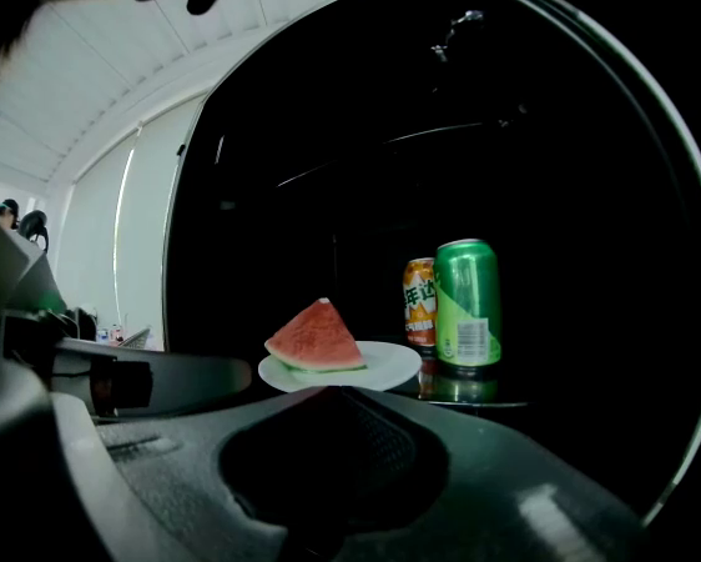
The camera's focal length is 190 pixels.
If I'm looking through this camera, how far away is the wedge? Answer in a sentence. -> The scene depth at the wedge is 155 mm.
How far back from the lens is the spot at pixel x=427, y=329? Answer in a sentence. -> Looking through the camera, the spot at pixel x=427, y=329 is about 217 mm away.
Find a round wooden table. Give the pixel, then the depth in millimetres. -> The camera can't see the round wooden table from here.
